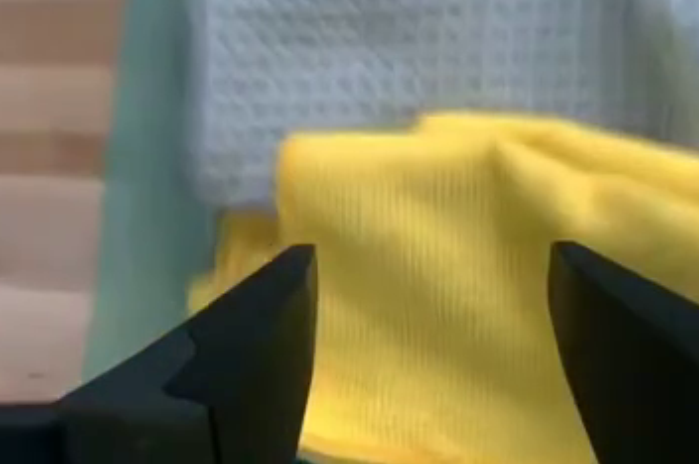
On the horizontal axis of the image, the yellow towel at (463, 298) is positioned relative to the gripper on the right.
Gripper direction (vertical, image) to get away from the yellow towel at (463, 298): up.
Going from the yellow towel at (463, 298) to the grey-white towel at (408, 10) in camera left/right, up/down and forward/back terms: 1.2 centimeters left, 8.1 centimeters up and 3.8 centimeters forward.
